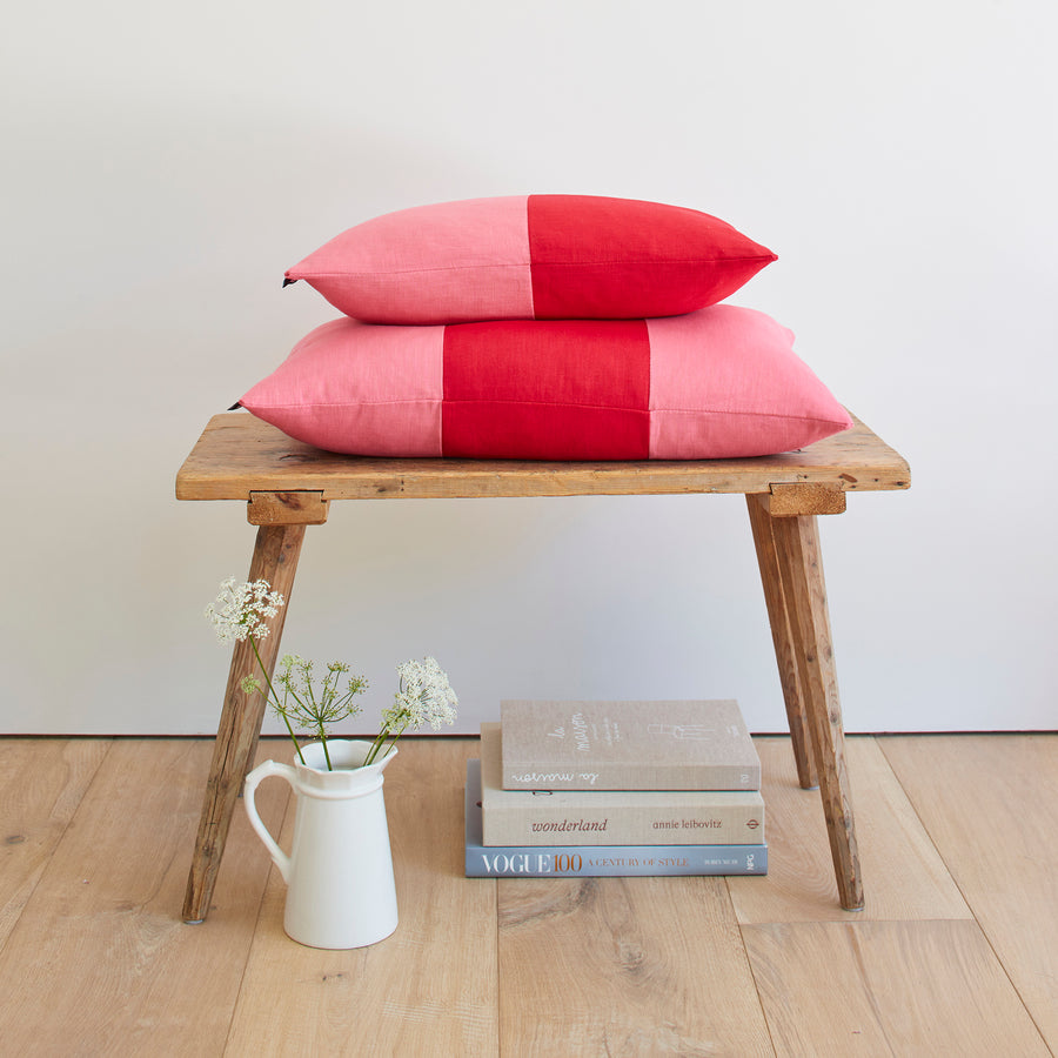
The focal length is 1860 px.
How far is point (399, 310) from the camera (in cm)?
179.5
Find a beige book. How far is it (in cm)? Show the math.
Pixel: (613, 814)
Edges: (481, 802), (763, 825)
Size in the image = √((763 − 481)² + (825 − 802)²) = 283 px
Physical size ≈ 29.8 cm
Depth = focal length × physical size ÷ size in the image = 1860 × 29.8 ÷ 283 = 195.9 cm
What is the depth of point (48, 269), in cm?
217.2
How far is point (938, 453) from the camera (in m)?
2.262
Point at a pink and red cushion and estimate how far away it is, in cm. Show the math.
Pixel: (551, 389)
Edges: (246, 394), (824, 389)
Size in the image = √((824 − 246)² + (394 − 389)²) = 578 px
Physical size ≈ 55.0 cm
Depth = focal length × physical size ÷ size in the image = 1860 × 55.0 ÷ 578 = 177.0 cm
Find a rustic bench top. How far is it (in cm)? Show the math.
Pixel: (353, 476)
Edges: (182, 470), (905, 476)
Size in the image = √((905 − 182)² + (476 − 470)²) = 723 px
Physical size ≈ 69.1 cm
Depth = focal length × physical size ÷ size in the image = 1860 × 69.1 ÷ 723 = 177.8 cm
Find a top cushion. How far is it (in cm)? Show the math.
Pixel: (533, 262)
Edges: (289, 269), (772, 255)
Size in the image = √((772 − 289)² + (269 − 255)²) = 483 px
Physical size ≈ 46.3 cm
Depth = focal length × physical size ÷ size in the image = 1860 × 46.3 ÷ 483 = 178.3 cm
